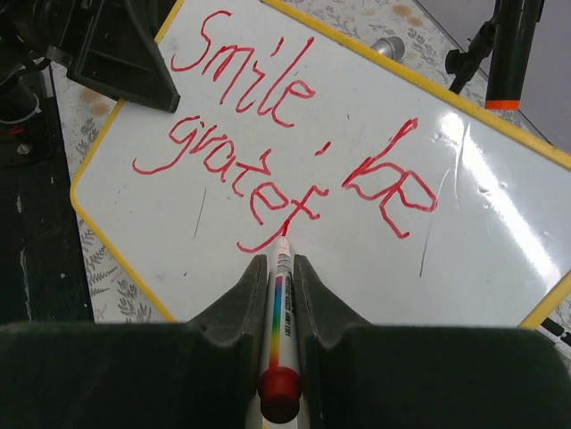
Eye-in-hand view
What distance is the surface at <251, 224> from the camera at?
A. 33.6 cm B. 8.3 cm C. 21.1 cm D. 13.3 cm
C
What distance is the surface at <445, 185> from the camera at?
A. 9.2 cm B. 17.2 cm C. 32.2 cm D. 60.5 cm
B
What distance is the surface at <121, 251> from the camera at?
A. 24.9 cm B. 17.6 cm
A
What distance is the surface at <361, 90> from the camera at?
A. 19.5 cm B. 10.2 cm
A
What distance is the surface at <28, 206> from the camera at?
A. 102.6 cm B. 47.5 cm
B
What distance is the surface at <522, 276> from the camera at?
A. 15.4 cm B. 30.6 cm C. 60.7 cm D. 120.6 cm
A
